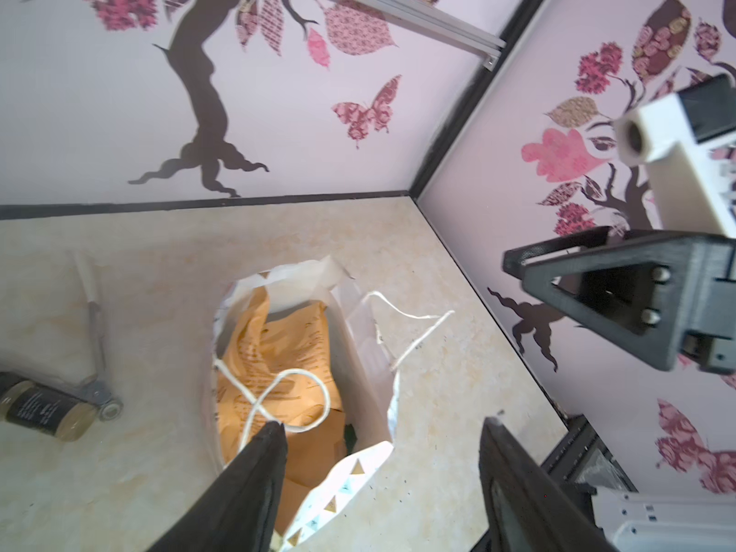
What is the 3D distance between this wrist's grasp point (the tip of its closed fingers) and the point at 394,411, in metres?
0.206

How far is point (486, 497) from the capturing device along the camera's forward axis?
0.297 ft

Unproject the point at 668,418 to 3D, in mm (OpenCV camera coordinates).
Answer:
(593, 262, 595)

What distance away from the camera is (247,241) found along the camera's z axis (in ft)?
2.080

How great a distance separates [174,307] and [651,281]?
1.905 ft

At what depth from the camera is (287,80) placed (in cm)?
57.4

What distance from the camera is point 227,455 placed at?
218 millimetres

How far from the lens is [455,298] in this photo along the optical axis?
781 millimetres

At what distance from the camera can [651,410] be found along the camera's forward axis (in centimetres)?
61.5

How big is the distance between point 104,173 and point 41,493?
0.444 metres

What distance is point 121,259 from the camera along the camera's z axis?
519 millimetres

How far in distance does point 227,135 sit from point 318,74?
0.210 m

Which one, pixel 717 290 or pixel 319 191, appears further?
pixel 319 191

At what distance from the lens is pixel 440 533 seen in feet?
1.568

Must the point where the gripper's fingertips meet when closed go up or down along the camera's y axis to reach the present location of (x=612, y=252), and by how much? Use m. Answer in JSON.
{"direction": "up", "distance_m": 0.059}

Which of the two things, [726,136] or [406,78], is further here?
[406,78]

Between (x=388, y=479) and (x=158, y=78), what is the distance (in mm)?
685

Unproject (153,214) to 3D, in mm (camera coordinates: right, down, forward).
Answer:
(-398, -108, 586)

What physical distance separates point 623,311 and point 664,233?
0.044 meters

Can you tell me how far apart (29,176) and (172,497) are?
50.4 centimetres

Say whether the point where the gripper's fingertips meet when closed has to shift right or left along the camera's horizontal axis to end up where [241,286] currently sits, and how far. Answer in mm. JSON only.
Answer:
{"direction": "left", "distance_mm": 121}

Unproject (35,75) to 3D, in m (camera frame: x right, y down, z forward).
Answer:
(-0.440, -0.249, 0.415)

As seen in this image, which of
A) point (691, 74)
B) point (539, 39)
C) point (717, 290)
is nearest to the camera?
point (717, 290)

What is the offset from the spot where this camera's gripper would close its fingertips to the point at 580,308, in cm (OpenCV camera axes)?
(11.6, -3.0, 7.3)

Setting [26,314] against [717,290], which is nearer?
[717,290]

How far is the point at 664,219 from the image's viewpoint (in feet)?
0.641

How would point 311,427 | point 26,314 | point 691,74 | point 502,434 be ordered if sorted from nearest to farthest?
point 502,434, point 311,427, point 26,314, point 691,74
